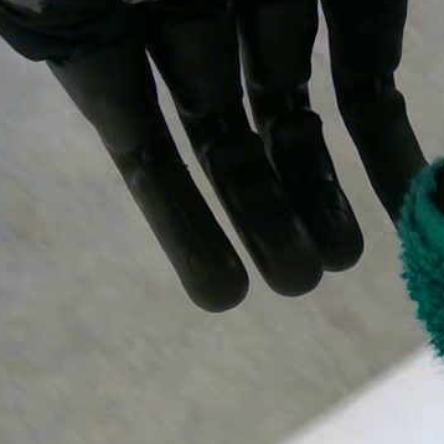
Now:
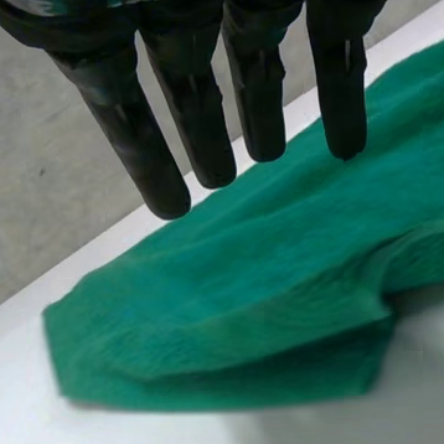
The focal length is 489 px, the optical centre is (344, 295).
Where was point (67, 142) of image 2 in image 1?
[219, 387]
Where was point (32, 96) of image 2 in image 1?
[198, 348]
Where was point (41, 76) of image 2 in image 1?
[208, 331]
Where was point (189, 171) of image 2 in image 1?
[324, 414]
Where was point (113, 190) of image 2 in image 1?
[252, 431]
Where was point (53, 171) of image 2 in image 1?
[203, 415]
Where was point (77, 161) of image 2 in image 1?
[225, 405]
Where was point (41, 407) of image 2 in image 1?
out of view
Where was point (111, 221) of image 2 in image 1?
out of view
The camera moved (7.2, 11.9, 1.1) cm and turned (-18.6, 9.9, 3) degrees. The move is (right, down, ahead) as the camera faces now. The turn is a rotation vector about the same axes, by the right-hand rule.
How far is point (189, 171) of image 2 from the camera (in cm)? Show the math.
Match in image 1: (324, 414)
Lens distortion: small
Corrected for the turn = (324, 414) rotated by (18.6, -9.9, -3) degrees = (241, 256)
Disparity in y = 256 - 171 = 85 px
Pixels from centre = 256 - 295 = -39 px
Depth = (focal length × move down - pixels from centre × move ahead) / disparity = (489 × 11.9 - (-39) × 1.1) / 85 = (5819.1 - (-42.9)) / 85 = 5862 / 85 = 69.0 cm
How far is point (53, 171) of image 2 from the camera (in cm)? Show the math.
Match in image 1: (203, 415)
Lens distortion: small
Corrected for the turn = (203, 415) rotated by (18.6, -9.9, -3) degrees = (114, 266)
Disparity in y = 266 - 171 = 95 px
Pixels from centre = 266 - 295 = -29 px
Depth = (focal length × move down - pixels from centre × move ahead) / disparity = (489 × 11.9 - (-29) × 1.1) / 95 = (5819.1 - (-31.9)) / 95 = 5851 / 95 = 61.6 cm
